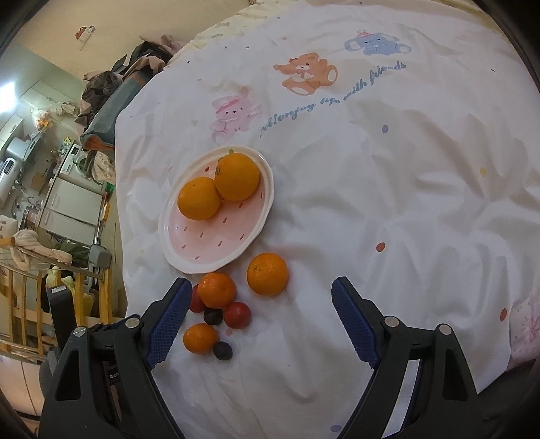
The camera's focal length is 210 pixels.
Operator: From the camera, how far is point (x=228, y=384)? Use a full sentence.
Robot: From the lens, point (x=228, y=384) is about 7.3 inches away.
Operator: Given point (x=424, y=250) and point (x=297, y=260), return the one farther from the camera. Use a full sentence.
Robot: For point (x=424, y=250) versus point (x=297, y=260), the deeper object is point (x=297, y=260).
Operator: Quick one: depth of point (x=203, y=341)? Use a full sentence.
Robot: The range from the camera to point (x=203, y=341) is 8.0 inches.
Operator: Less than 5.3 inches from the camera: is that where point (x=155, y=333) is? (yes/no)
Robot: Yes.
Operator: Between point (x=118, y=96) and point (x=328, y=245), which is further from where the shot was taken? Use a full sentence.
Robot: Between point (x=328, y=245) and point (x=118, y=96), the greater distance from the camera belongs to point (x=118, y=96).
